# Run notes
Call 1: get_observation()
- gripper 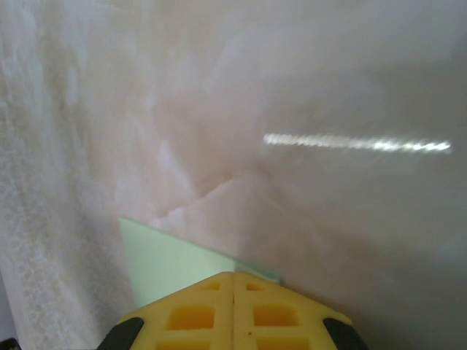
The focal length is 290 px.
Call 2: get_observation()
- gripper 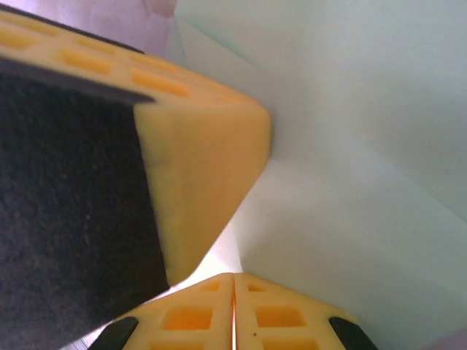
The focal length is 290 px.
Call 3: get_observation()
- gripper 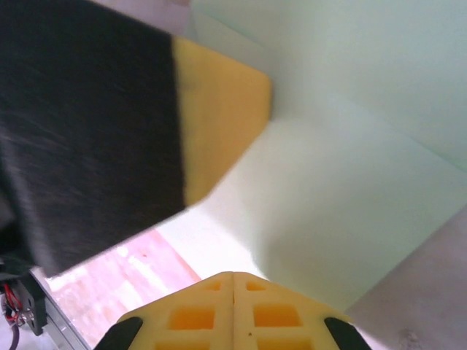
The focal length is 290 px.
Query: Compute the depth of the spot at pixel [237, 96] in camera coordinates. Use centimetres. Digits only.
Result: 6.6
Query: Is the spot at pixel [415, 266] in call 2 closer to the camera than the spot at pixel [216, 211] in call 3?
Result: yes
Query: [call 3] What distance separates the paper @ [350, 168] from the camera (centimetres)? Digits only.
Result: 7.8
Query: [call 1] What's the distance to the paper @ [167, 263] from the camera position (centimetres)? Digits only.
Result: 11.9
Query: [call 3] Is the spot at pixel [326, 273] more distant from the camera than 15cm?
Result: no
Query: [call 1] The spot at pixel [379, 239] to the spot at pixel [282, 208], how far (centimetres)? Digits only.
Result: 2.4
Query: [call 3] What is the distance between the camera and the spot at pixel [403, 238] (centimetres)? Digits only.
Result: 7.4
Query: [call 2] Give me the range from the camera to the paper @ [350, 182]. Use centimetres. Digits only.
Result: 6.4
